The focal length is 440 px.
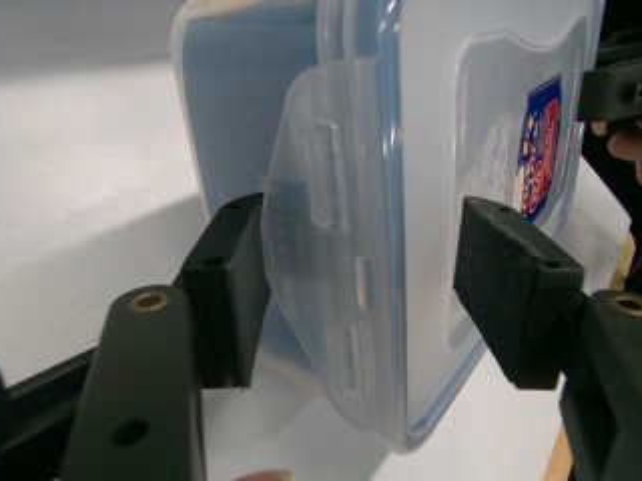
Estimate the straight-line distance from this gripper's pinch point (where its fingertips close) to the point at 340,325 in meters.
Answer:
0.023

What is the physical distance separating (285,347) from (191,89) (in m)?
0.087

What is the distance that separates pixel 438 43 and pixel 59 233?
125 millimetres

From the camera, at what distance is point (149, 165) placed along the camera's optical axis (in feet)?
0.556

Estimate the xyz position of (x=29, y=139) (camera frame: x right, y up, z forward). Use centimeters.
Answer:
(-9.9, 3.4, 15.0)

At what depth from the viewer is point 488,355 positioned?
22.0 cm

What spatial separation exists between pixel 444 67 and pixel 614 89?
133 millimetres

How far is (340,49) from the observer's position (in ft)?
0.286

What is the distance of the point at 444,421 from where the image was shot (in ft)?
0.609

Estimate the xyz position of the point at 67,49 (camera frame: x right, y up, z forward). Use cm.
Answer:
(-10.0, 7.6, 17.5)

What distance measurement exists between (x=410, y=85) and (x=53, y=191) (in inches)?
4.76

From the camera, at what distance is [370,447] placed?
0.162 metres

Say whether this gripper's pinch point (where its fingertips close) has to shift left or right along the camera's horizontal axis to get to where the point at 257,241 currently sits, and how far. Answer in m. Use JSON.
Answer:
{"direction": "left", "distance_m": 0.029}

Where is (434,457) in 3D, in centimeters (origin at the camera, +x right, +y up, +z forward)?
(4.6, -8.8, 17.4)

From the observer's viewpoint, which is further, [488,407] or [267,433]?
[488,407]

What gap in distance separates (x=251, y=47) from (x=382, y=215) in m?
0.050

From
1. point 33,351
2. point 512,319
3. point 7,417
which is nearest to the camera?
point 7,417

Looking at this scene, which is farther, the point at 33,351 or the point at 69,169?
the point at 69,169

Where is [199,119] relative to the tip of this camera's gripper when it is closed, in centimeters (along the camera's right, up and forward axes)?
(-4.9, 3.7, 1.6)

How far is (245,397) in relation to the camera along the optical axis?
0.147m

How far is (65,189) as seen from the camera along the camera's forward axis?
14.8 cm

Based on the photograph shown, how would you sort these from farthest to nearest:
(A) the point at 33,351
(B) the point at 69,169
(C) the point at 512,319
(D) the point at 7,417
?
(B) the point at 69,169 → (A) the point at 33,351 → (C) the point at 512,319 → (D) the point at 7,417

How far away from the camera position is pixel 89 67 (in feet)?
0.578

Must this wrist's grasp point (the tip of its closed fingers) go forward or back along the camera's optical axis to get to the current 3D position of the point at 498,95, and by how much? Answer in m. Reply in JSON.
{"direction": "forward", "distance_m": 0.038}

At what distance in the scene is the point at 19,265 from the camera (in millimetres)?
131

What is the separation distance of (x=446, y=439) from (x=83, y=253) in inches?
6.20

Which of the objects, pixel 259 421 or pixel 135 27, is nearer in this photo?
pixel 259 421
